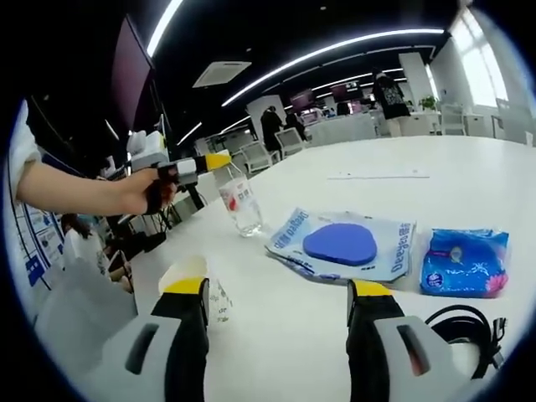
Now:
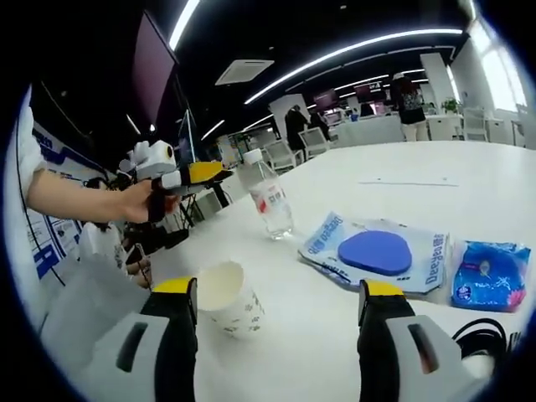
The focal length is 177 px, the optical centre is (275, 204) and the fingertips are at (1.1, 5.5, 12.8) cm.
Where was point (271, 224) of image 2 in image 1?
[240, 222]
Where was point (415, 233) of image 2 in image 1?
[381, 224]
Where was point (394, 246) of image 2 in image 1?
[359, 237]
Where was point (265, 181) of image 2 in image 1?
[233, 180]
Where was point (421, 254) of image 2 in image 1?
[386, 243]
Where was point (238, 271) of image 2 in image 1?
[202, 264]
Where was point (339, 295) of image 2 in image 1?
[304, 286]
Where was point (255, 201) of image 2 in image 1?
[225, 200]
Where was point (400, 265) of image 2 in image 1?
[364, 254]
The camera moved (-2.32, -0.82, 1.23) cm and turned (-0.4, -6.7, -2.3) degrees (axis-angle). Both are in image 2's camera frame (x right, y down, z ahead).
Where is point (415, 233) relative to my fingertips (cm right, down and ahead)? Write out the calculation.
Match in image 1: (381, 224)
Lens distortion: too large to triangulate
Estimated depth ~ 19.3 cm
Right of the camera ~ 20.1 cm
Down from the camera ~ 4.2 cm
Offset = (right, down, depth) - fingertips = (20.1, 4.2, 19.3) - (1.1, 5.5, 12.8) = (19.0, -1.3, 6.5) cm
Would the fingertips close on that exact spot? no
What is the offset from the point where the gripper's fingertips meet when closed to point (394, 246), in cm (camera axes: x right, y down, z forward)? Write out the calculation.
Match in image 1: (359, 237)
Lens distortion: too large to triangulate
Estimated depth ~ 19.5 cm
Right of the camera ~ 16.1 cm
Down from the camera ~ 5.8 cm
Offset = (right, down, depth) - fingertips = (16.1, 5.8, 19.5) - (1.1, 5.5, 12.8) = (15.0, 0.3, 6.7) cm
Would the fingertips close on that exact spot? no
